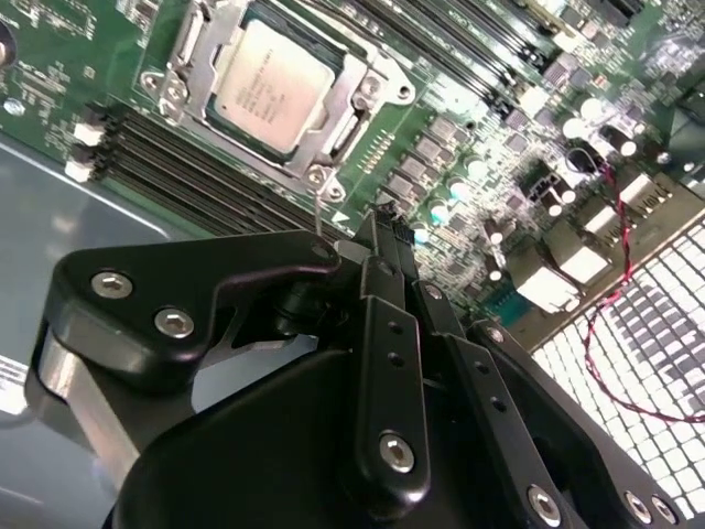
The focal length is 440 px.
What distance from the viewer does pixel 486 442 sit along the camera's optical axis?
74 millimetres

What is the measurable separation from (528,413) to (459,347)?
0.078 feet

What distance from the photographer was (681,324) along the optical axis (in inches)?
6.00

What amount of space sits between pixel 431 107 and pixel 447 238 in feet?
0.22

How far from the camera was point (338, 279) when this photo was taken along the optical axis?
0.11 metres

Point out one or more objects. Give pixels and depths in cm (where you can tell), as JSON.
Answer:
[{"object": "thin wire lever", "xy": [317, 213]}, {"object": "silvery-grey square chip", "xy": [270, 83], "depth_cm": 17.8}, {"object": "circuit board", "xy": [463, 132], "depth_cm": 19.0}, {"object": "dull silver cpu cover", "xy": [353, 89], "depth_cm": 17.8}]

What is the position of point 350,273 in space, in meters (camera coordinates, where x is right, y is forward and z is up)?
(0.000, 0.118, -0.003)

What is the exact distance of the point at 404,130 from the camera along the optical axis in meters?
0.19

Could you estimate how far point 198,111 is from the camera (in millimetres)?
188

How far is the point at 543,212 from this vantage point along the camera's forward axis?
0.21m

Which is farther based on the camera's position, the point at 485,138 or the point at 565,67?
the point at 485,138

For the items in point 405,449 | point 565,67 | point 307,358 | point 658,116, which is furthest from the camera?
point 658,116

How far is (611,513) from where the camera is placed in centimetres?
7.6

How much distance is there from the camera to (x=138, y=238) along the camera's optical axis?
0.21 metres

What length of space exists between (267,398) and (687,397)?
0.14 m

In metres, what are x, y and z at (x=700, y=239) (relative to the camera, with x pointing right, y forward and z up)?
(0.131, 0.161, 0.008)

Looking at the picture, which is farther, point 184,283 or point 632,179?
point 632,179

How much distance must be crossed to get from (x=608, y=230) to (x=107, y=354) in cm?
20.0
